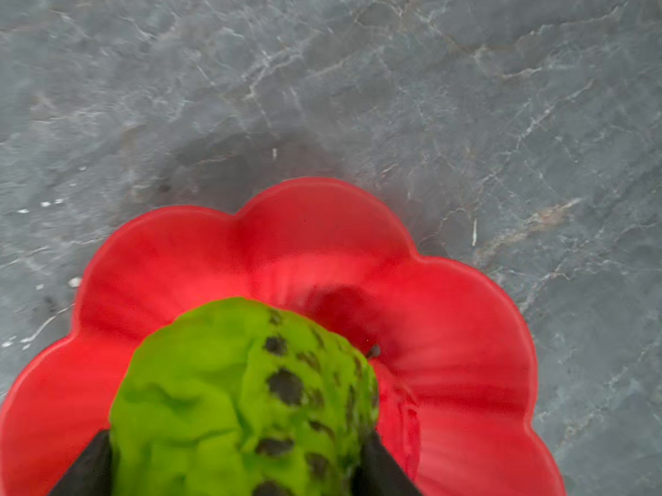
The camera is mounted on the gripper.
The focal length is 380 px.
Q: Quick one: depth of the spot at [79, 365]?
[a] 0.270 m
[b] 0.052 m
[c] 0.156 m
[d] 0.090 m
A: [c]
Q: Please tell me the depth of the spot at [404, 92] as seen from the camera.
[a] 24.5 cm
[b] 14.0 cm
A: [a]
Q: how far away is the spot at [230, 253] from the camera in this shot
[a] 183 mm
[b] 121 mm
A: [a]
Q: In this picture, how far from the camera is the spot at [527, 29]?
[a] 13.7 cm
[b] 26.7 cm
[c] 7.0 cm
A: [b]
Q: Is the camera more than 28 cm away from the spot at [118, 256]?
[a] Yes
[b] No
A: [b]
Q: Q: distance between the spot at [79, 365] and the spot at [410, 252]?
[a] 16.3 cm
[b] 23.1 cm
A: [a]
